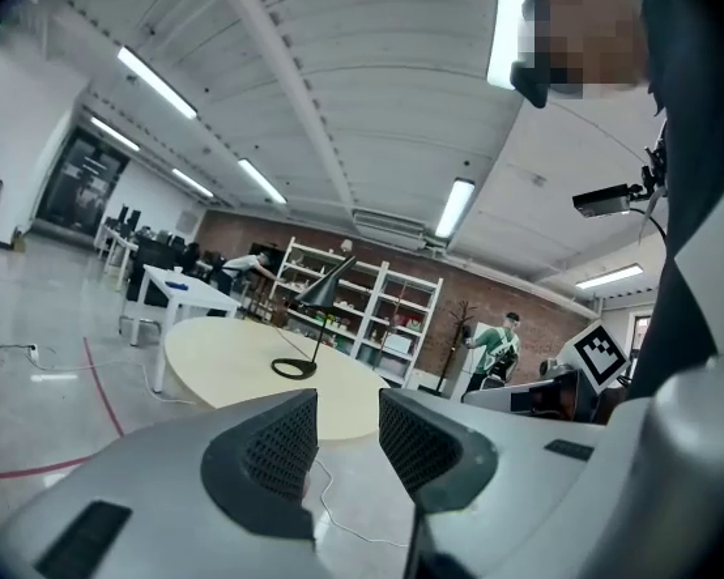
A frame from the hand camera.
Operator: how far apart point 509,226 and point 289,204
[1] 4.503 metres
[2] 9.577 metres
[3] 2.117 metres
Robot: [1]
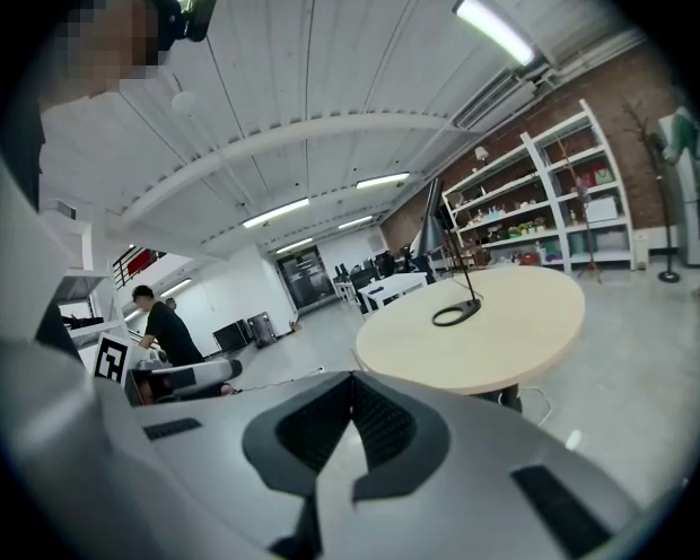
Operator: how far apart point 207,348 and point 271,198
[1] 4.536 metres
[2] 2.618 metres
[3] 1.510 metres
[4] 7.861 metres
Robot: [1]
